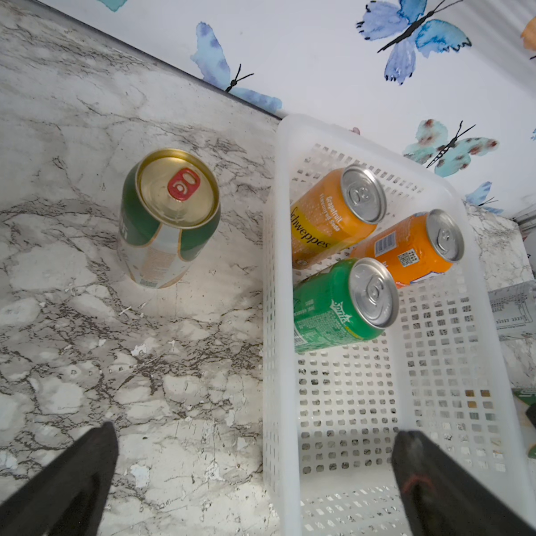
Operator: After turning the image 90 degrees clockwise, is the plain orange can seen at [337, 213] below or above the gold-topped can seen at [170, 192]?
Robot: below
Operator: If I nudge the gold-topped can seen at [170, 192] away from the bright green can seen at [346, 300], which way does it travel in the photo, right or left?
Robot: left
